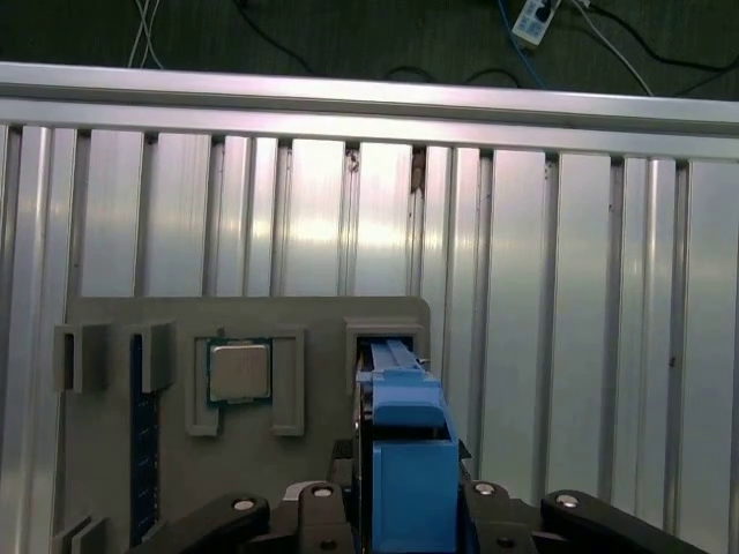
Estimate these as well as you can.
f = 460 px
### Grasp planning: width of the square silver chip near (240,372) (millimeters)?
roughly 32 mm

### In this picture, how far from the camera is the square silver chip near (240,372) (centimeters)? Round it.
roughly 25 cm

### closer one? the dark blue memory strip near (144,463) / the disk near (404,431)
the disk

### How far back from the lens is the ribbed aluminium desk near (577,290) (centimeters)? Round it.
roughly 27 cm

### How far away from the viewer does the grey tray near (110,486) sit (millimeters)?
roughly 256 mm

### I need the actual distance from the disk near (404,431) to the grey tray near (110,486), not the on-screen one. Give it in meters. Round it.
roughly 0.22 m

